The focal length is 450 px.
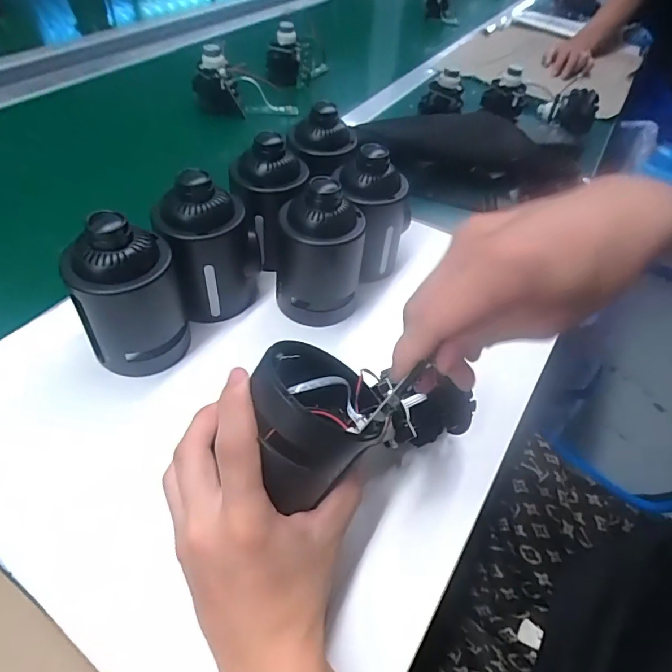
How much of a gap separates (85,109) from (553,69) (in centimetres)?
89.6

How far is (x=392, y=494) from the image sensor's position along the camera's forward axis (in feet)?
1.044

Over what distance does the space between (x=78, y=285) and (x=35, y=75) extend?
3.247 feet

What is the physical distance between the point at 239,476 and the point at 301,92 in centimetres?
78.7

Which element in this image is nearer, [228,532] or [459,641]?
[228,532]

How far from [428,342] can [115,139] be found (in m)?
0.766

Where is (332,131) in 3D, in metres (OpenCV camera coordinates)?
(-0.004, -0.207, 0.455)

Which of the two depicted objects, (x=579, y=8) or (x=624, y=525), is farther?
(x=579, y=8)

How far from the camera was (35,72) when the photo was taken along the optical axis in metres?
0.972

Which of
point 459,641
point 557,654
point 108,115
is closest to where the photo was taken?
point 557,654

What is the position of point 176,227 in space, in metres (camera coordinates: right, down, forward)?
(-0.123, -0.083, 0.346)

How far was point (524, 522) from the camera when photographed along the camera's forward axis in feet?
1.294

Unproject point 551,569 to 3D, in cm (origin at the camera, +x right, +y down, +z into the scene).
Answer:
(18.2, 19.8, 38.0)

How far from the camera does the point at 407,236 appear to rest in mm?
499

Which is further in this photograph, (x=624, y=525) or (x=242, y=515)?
(x=624, y=525)

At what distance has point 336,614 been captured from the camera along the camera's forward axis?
10.71 inches

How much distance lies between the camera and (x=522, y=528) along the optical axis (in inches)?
15.51

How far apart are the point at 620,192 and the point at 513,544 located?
12.14 inches

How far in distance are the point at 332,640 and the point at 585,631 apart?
183mm

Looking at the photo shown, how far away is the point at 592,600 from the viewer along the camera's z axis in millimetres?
316

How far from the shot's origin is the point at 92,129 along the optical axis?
2.444 feet

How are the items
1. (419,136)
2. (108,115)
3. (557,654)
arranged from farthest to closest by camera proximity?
(108,115)
(419,136)
(557,654)

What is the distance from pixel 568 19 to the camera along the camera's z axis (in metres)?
1.328
